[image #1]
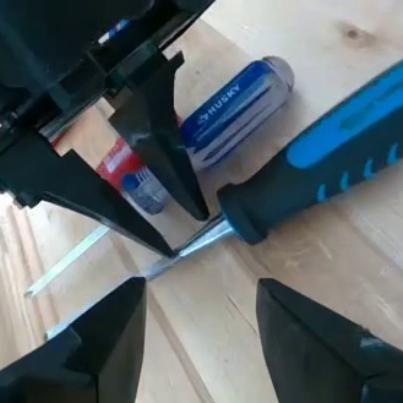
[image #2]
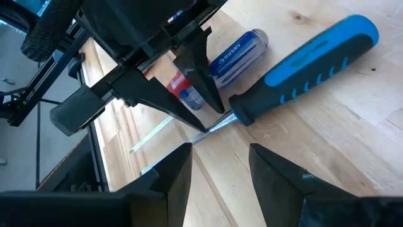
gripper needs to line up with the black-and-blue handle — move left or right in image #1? right
